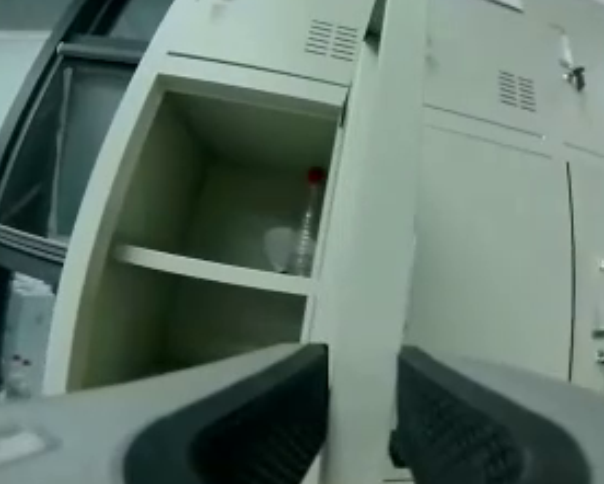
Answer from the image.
* **depth reading for point (88,360):** 36.7 centimeters
* **point (344,439)–point (88,360) distance:** 37.5 centimeters
* **point (88,130) camera depth:** 126.2 centimeters
* **point-to-point distance point (208,196)–point (88,130):** 91.9 centimeters
* **deeper of point (289,99) and point (338,456):** Point (289,99)
